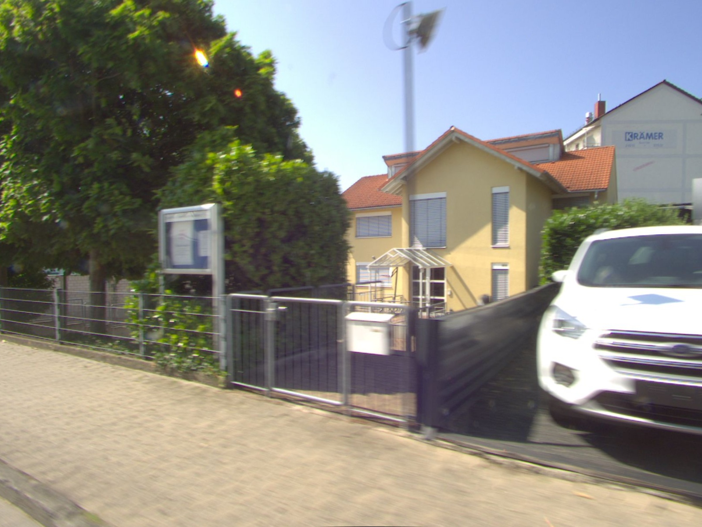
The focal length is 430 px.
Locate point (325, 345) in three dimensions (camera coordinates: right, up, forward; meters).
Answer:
(-0.38, -1.20, 6.58)

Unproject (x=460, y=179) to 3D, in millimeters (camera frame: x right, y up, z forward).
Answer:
(4977, 3676, 19431)

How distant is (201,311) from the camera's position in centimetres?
542

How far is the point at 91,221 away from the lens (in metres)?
7.12

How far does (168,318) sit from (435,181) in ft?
53.6

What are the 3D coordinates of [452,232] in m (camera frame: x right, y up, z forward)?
(4.67, 1.36, 19.67)

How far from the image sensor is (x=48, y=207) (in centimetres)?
714

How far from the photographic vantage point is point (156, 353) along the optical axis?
614cm

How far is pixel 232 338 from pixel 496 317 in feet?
9.84

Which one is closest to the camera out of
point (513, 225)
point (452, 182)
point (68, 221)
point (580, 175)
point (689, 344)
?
point (689, 344)

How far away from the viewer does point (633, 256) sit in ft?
12.5

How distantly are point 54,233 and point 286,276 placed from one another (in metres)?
5.33

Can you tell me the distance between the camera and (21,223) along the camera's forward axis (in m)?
8.15

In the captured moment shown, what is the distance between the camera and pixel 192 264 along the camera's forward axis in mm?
5466

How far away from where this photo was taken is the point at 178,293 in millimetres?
6055

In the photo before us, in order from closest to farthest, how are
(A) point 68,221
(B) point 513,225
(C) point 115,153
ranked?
1. (C) point 115,153
2. (A) point 68,221
3. (B) point 513,225

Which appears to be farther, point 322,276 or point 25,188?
point 25,188

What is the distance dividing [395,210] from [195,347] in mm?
23898

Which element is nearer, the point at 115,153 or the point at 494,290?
the point at 115,153

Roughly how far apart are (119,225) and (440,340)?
42.3 feet

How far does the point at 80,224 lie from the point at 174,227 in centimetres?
267

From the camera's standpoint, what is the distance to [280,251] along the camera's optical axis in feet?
18.7

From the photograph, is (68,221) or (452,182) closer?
(68,221)
